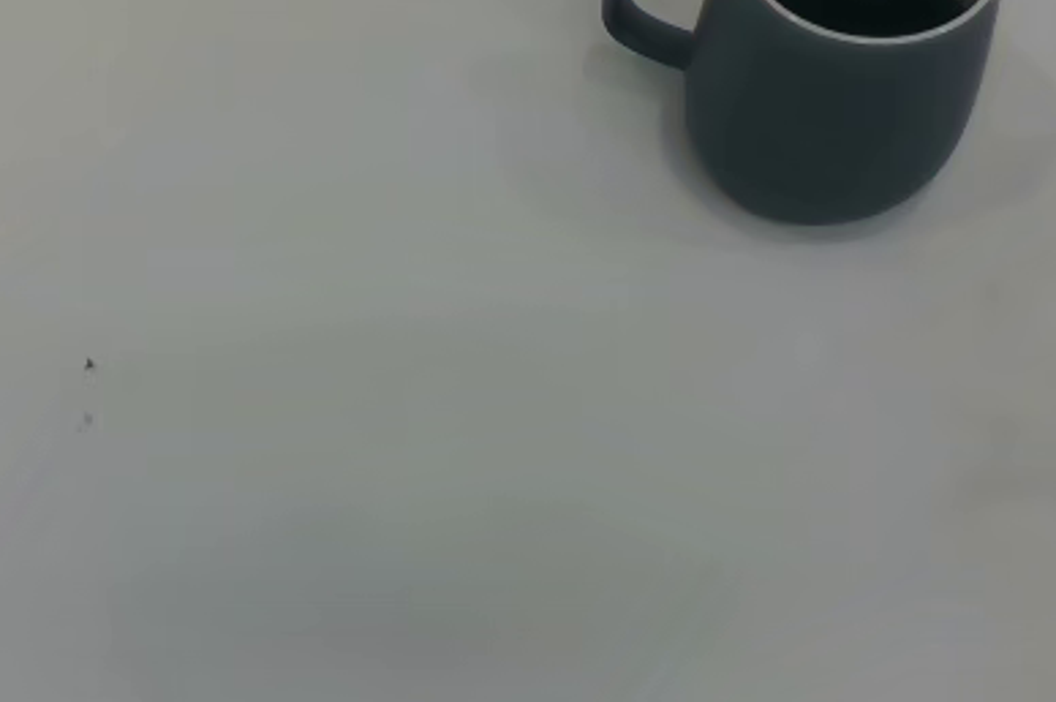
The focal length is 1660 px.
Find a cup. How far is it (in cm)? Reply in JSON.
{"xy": [834, 55], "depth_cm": 49.5}
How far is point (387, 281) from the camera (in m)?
0.561
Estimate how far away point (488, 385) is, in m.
0.543
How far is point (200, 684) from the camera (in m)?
0.502
